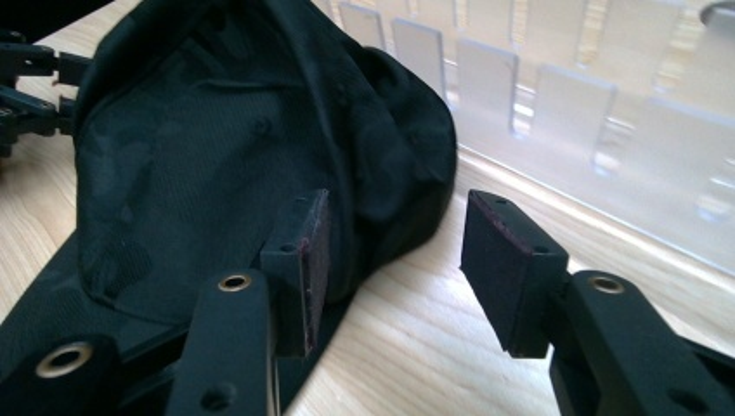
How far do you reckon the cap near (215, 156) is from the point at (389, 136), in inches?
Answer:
3.0
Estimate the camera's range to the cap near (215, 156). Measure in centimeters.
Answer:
16.3
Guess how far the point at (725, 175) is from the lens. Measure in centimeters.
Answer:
14.9
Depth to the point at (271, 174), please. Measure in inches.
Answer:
6.4
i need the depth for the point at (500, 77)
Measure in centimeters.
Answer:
18.4
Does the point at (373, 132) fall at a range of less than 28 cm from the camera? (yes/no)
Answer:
Yes.
